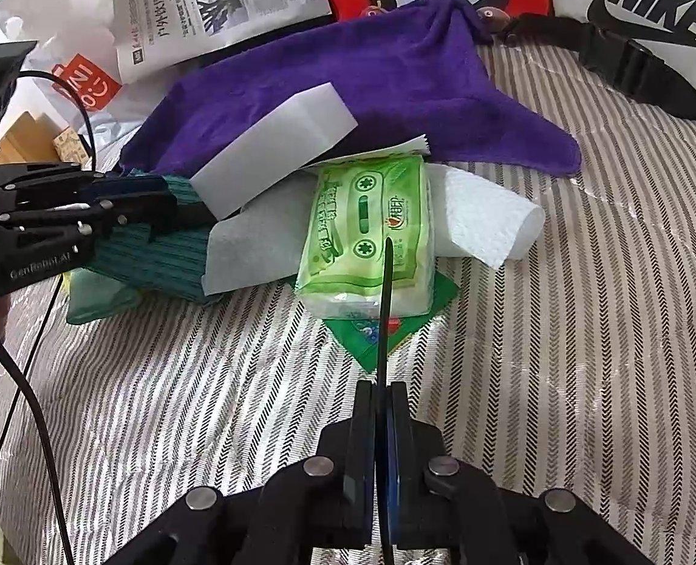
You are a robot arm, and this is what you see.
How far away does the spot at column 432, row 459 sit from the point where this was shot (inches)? about 3.0 in
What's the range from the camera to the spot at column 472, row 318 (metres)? about 0.153 m
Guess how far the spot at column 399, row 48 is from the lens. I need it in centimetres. about 30.1 cm
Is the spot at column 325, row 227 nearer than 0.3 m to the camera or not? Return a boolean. true
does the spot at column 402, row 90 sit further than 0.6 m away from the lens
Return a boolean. false
